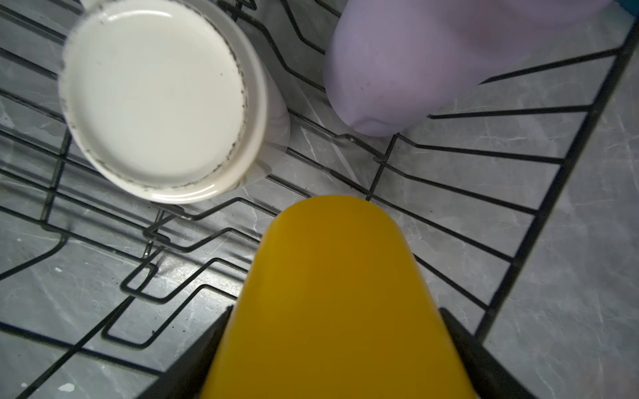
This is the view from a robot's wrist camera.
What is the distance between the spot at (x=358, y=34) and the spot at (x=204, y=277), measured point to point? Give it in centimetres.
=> about 22.0 centimetres
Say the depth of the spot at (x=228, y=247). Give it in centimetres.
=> about 20.6 centimetres
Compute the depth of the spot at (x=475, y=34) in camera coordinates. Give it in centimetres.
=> about 6.6 centimetres
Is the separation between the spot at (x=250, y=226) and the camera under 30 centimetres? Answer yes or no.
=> yes
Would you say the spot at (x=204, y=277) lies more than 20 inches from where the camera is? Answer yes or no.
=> no
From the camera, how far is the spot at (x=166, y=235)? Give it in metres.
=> about 0.199 metres
